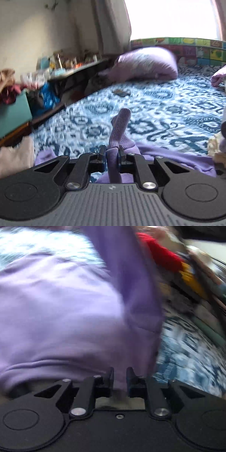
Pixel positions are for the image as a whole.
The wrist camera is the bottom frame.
Question: i need the depth for the lilac sweatshirt at 48,314
Answer: 20.1 cm

Question: Tell me the distance from the camera to the blue patterned bedspread at 192,352.
Answer: 35.2 cm

Question: Distance of the surface at 202,248 from the lens?
Answer: 120.9 cm

Question: Does the camera see the surface at 104,423 from a shorter distance than the surface at 179,374? (yes/no)
Answer: yes

